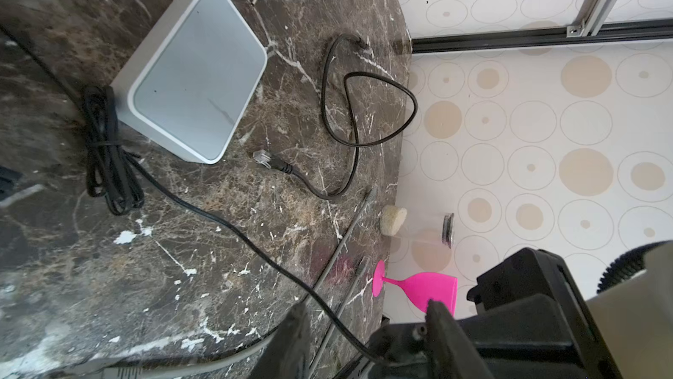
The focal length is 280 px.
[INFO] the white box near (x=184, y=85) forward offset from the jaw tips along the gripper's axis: 0.118m
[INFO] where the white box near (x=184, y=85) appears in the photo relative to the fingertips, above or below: above
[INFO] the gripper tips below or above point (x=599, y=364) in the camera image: above
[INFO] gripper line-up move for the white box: 0.111m to the left / 0.044m up
